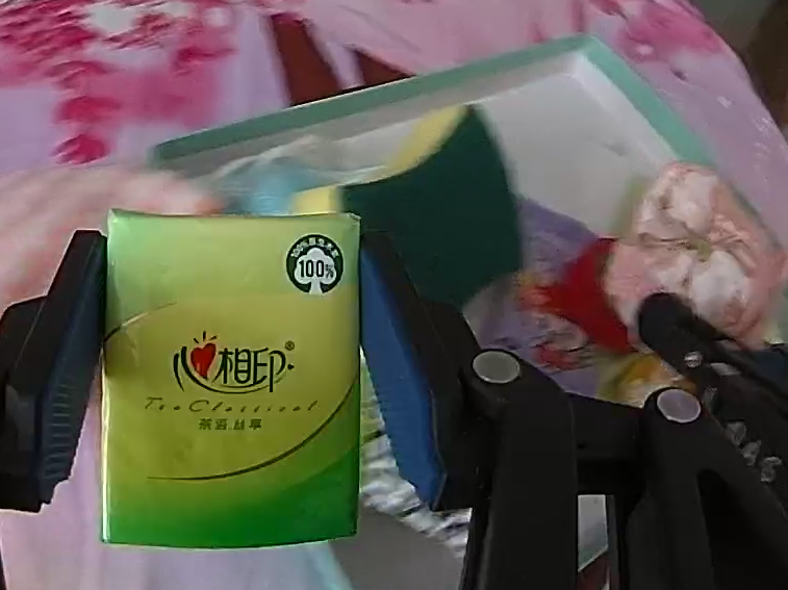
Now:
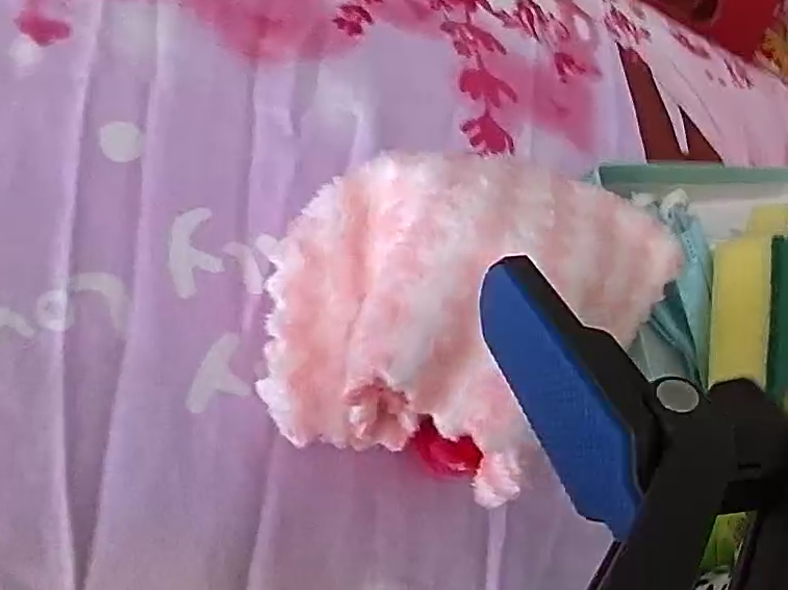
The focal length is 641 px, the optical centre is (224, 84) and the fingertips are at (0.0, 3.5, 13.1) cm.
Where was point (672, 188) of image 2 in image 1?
[302, 132]
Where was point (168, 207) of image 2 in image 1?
out of view
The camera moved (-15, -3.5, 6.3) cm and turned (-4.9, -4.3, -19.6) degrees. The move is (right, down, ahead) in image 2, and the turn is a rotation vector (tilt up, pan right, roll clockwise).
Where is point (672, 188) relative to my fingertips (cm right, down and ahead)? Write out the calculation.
Same point in image 1: (302, 132)
Lens distortion: too large to triangulate
Depth ≈ 23.0 cm
Right of the camera ≈ 19.8 cm
Down from the camera ≈ 4.6 cm
Offset = (right, down, depth) - fingertips = (19.8, 4.6, 23.0) - (0.0, 3.5, 13.1) = (19.8, 1.1, 9.9) cm
Between the fingers? no
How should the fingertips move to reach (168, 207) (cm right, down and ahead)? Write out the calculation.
Same point in image 1: out of view, so can't triangulate
Depth ≈ 18.0 cm
Right of the camera = (x - centre x) * depth / focal length = (168 - 224) * 18.0 / 641 = -1.6 cm
Down from the camera = (y - centre y) * depth / focal length = (207 - 84) * 18.0 / 641 = 3.5 cm
Offset = (right, down, depth) - fingertips = (-1.6, 3.5, 18.0) - (0.0, 3.5, 13.1) = (-1.6, 0.0, 4.9) cm
Between the fingers? no
